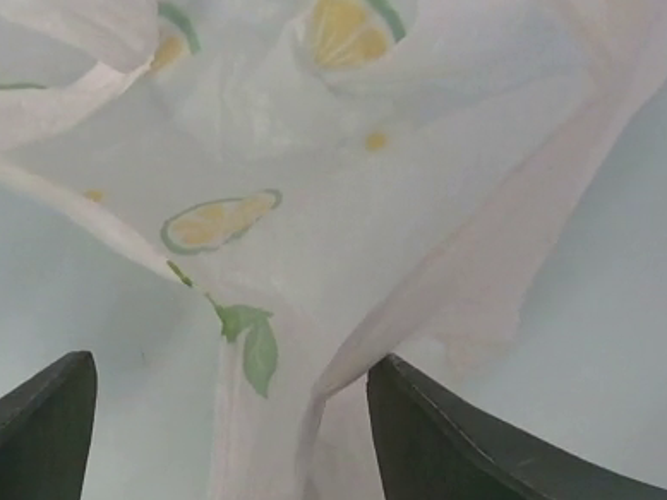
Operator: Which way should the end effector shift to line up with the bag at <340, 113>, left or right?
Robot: right
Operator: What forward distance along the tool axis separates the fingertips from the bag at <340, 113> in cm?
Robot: 21.6
